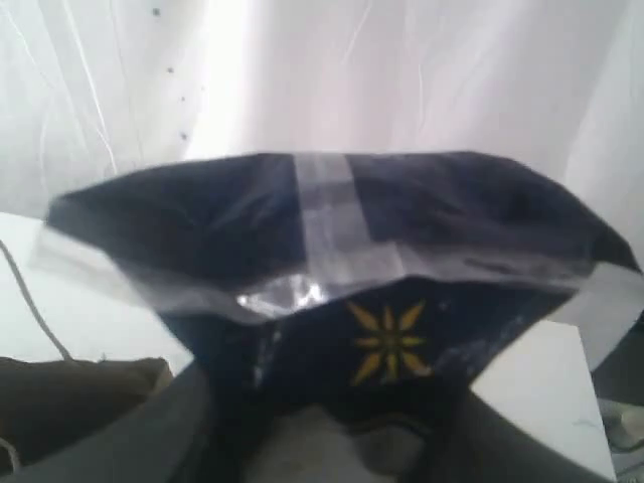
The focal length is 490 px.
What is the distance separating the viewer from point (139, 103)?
2.371 ft

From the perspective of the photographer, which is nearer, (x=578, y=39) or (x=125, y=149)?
(x=578, y=39)

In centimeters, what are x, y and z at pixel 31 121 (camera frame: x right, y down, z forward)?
(-45.2, -15.2, 78.4)

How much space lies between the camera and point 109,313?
70.8 cm

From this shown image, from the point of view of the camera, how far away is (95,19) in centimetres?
64.6

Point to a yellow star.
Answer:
(387, 341)

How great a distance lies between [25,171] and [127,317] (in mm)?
355

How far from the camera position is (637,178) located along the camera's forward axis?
25.80 inches

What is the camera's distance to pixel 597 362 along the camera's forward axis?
679 mm

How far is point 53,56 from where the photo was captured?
2.282 feet

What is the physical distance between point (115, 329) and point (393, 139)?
18.24 inches

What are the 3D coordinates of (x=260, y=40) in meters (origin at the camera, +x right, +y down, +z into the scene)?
(-0.076, -0.222, 0.622)

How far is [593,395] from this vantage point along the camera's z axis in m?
0.635

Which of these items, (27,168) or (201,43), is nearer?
(201,43)

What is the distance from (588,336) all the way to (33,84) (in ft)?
2.880

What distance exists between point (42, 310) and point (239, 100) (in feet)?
1.337

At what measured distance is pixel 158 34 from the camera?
64.5 centimetres
